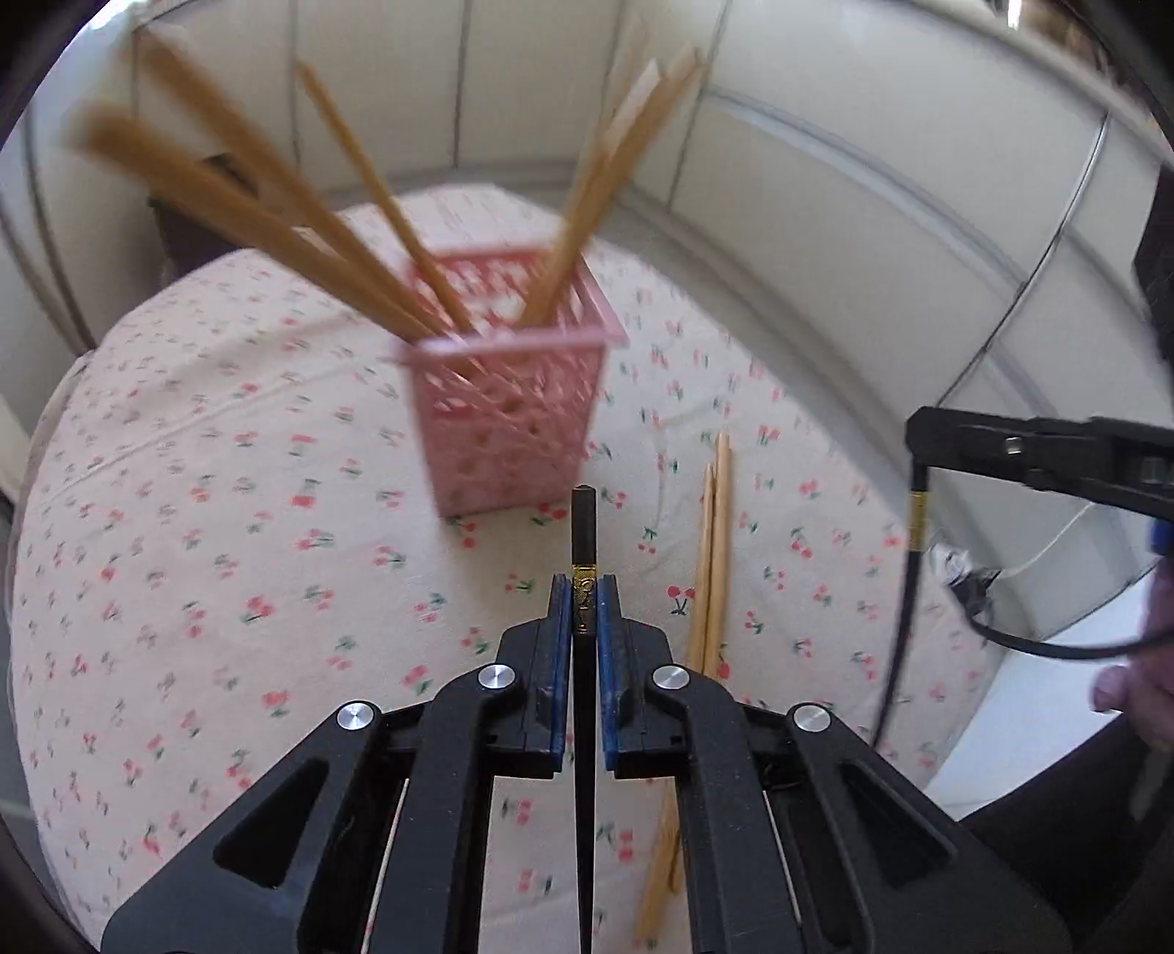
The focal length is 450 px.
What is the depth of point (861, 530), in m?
0.240
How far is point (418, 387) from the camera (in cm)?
13.8
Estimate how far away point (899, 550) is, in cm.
23.6
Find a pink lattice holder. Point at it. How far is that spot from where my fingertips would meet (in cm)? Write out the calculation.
Where the fingertips would meet: at (586, 597), depth: about 13.1 cm
Pink lattice holder: at (503, 402), depth: about 15.5 cm
Ahead = object depth - fingertip depth = 15.5 - 13.1 = 2.4 cm
Right of the fingertips: about -2.9 cm
Down from the fingertips: about -6.2 cm
Distance = sqrt(ahead^2 + right^2 + down^2) = sqrt(2.4^2 + (-2.9)^2 + (-6.2)^2) = 7.3 cm
